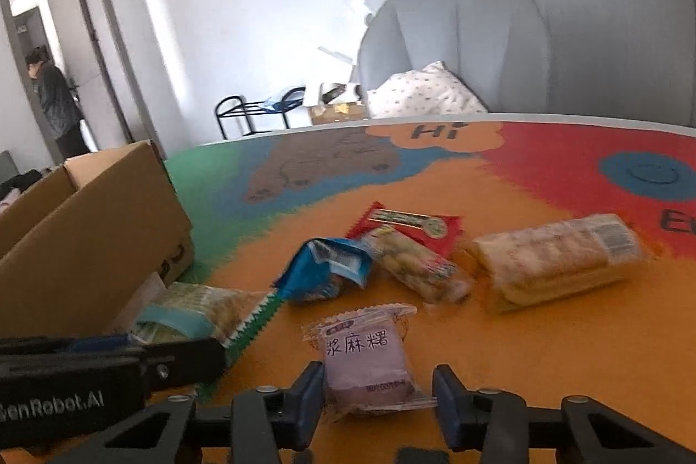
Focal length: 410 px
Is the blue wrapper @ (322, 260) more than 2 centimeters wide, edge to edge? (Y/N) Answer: Y.
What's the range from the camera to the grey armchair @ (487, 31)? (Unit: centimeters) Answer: 83.3 centimeters, roughly.
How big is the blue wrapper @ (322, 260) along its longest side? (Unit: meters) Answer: Probably 0.047 meters.
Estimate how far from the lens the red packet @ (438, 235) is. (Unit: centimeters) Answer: Maybe 24.0 centimeters.
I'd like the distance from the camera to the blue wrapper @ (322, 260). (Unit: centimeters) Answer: Close to 21.7 centimeters.
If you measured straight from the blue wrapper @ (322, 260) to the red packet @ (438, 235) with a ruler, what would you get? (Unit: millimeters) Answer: Roughly 71 millimeters in a straight line.
